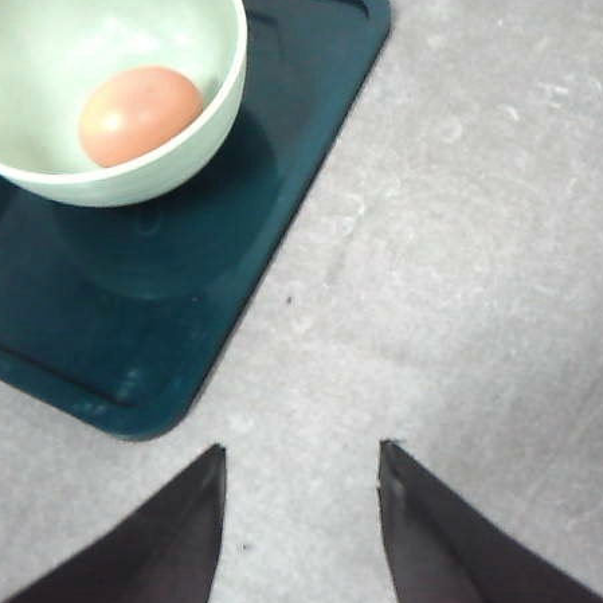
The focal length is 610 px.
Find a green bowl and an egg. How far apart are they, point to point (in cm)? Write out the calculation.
Green bowl: pixel (27, 57), depth ≈ 29.1 cm
Egg: pixel (144, 106), depth ≈ 26.4 cm
Gap in the image plane ≈ 7.1 cm
Depth gap = 29.1 - 26.4 = 2.7 cm
Straight-line distance = √(gap in the image plane² + depth gap²) = √(7.1² + 2.7²) = 7.6 cm
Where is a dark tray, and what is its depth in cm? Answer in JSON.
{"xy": [102, 310], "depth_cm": 27.9}
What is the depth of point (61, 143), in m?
0.298
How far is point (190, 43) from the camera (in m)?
0.297
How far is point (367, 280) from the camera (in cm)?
27.7
